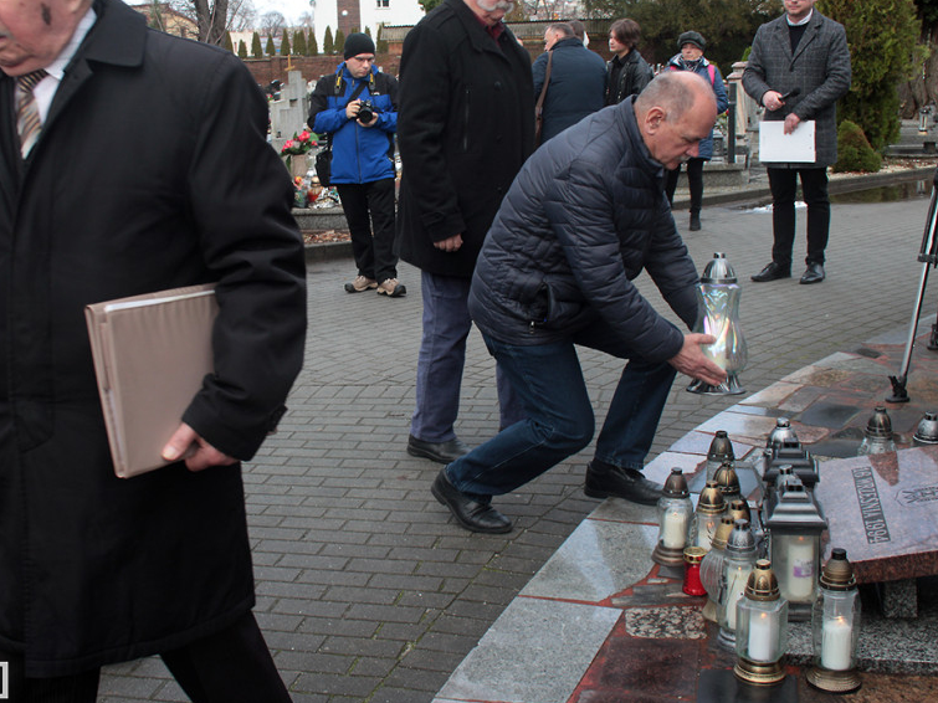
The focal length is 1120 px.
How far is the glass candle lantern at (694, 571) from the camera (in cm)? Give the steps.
Endpoints: (694, 546), (694, 596)
Actual size ≈ 15.4 cm
Size in pixels = 596 - 546 = 50 px
Depth = focal length × actual size / size in pixels = 1120 × 15.4 / 50 = 345.0 cm
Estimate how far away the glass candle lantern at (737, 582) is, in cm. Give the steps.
Endpoints: (748, 522), (719, 643)
Actual size ≈ 33.8 cm
Size in pixels = √((748 - 719)² + (643 - 522)²) = 124 px
Depth = focal length × actual size / size in pixels = 1120 × 33.8 / 124 = 305.3 cm
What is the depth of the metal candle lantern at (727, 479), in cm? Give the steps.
Endpoints: (723, 461), (737, 498)
Actual size ≈ 13.1 cm
Size in pixels = √((737 - 723)² + (498 - 461)²) = 40 px
Depth = focal length × actual size / size in pixels = 1120 × 13.1 / 40 = 366.8 cm
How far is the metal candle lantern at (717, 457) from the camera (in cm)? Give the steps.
Endpoints: (715, 432), (713, 479)
Actual size ≈ 17.1 cm
Size in pixels = √((715 - 713)² + (479 - 432)²) = 47 px
Depth = focal length × actual size / size in pixels = 1120 × 17.1 / 47 = 407.5 cm
